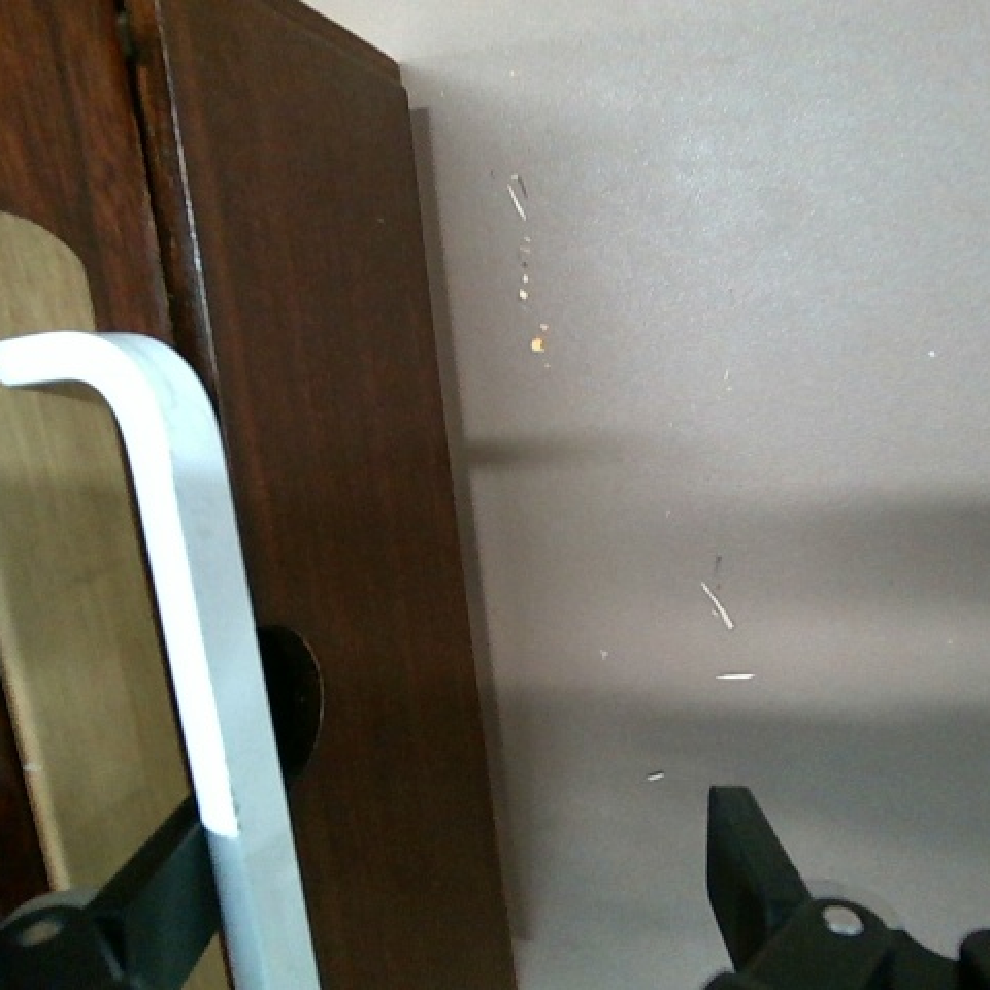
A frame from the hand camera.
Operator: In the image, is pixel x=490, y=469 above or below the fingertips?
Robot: above
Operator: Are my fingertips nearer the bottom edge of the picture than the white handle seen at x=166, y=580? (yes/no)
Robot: yes
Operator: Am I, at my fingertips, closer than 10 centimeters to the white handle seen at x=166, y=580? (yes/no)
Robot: yes
